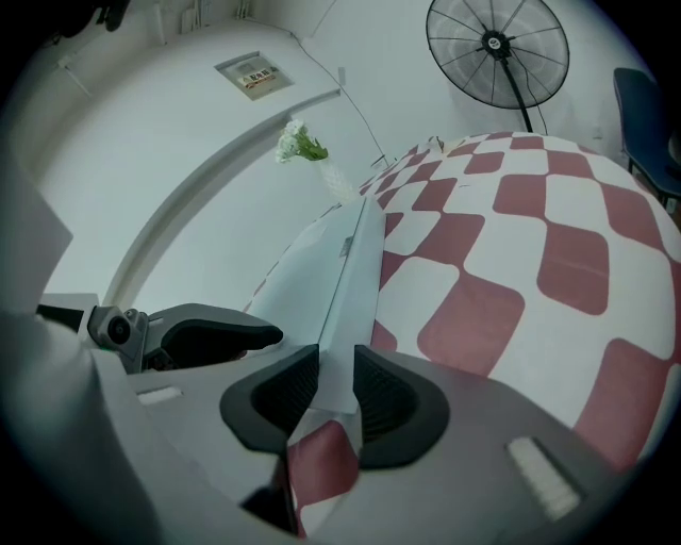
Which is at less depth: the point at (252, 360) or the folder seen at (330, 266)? The point at (252, 360) is closest.
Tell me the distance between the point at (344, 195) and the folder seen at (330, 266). That's roughly 33.8 cm.
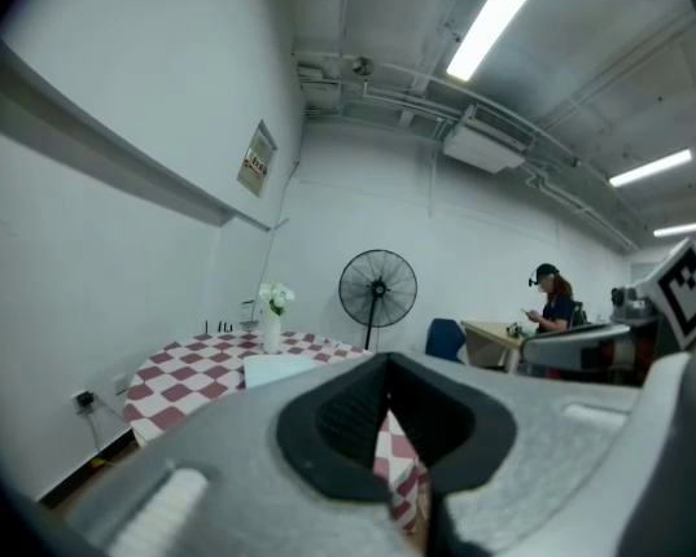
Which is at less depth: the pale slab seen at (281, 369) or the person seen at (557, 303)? The pale slab is closest.
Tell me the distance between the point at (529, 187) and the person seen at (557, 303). That's roughly 246.2 cm.
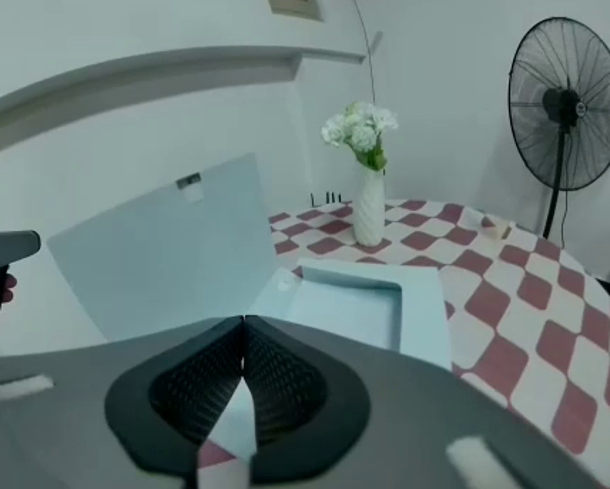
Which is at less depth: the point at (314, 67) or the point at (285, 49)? The point at (285, 49) is closest.
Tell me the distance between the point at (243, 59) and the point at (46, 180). That's roughly 111.5 cm.
